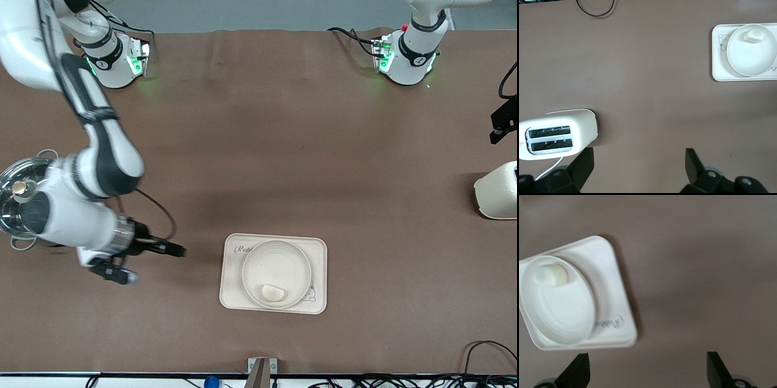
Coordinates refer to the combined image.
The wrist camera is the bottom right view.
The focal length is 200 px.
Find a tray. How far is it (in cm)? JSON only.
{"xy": [611, 277], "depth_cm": 37.3}
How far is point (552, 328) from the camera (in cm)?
46.2
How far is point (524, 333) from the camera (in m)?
0.506
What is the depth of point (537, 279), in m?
0.376
